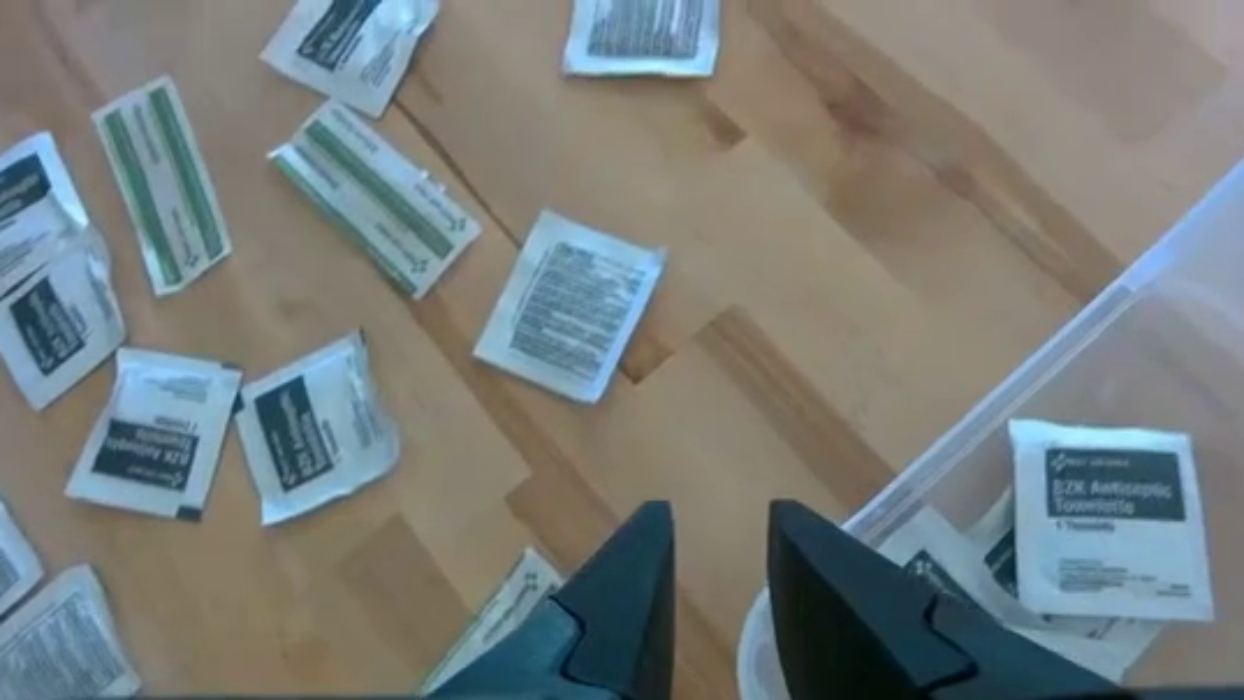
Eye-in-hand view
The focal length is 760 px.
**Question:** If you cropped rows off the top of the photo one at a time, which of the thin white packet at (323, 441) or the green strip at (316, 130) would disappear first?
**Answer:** The green strip

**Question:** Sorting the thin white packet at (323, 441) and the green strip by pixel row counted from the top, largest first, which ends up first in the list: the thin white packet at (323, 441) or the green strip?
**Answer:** The thin white packet

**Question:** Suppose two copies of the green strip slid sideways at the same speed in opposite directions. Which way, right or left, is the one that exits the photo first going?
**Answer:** Left

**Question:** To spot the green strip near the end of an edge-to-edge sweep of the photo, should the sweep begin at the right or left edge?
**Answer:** Right

